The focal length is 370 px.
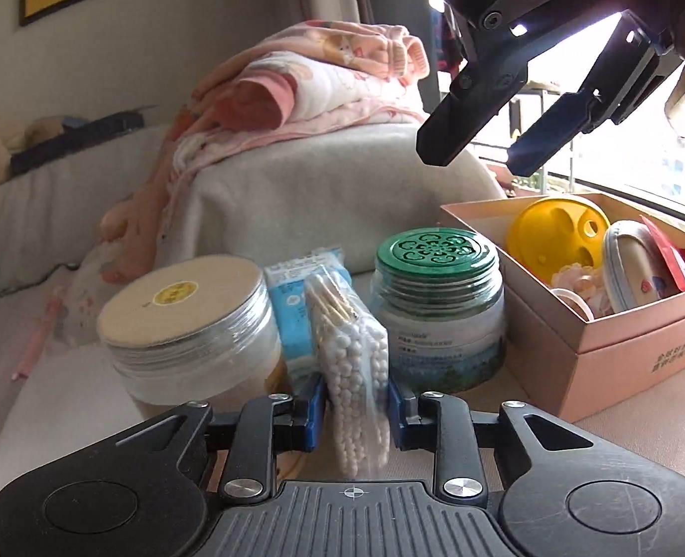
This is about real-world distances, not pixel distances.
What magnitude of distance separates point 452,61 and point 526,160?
1400mm

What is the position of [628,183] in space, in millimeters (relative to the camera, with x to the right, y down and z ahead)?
(1683, -580, 1676)

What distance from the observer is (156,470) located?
60 mm

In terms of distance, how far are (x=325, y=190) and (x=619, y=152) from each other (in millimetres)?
2256

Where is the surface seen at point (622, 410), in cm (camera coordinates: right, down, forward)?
(16.3, 7.6, 16.3)

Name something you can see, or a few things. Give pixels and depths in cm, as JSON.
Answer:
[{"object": "cork-lidded jar", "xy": [192, 329], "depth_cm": 11.5}, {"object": "pink box", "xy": [650, 344], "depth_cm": 15.1}]

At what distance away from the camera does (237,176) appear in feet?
0.933

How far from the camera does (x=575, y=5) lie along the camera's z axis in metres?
0.077

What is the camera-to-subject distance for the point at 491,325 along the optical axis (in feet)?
0.576

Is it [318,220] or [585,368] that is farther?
[318,220]

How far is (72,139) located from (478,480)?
994 millimetres

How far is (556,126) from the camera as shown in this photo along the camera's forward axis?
0.137 meters

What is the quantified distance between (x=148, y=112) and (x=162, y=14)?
31.5cm

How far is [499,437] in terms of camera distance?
82 mm

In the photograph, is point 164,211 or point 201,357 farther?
point 164,211

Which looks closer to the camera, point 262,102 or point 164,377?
point 164,377

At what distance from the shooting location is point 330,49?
349 mm

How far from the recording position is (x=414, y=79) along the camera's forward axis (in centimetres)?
44.6
